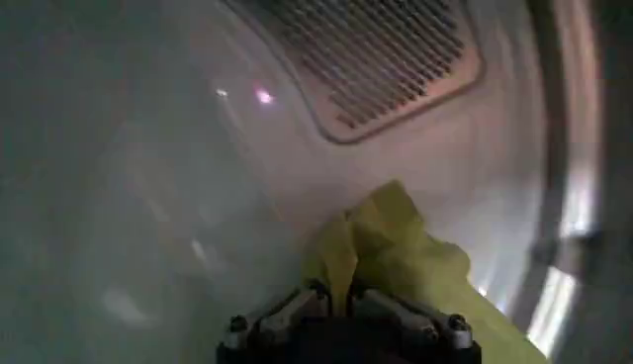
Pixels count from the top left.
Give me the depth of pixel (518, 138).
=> 20.2 cm
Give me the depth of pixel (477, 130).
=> 19.8 cm
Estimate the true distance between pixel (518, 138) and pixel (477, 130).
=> 2.8 cm
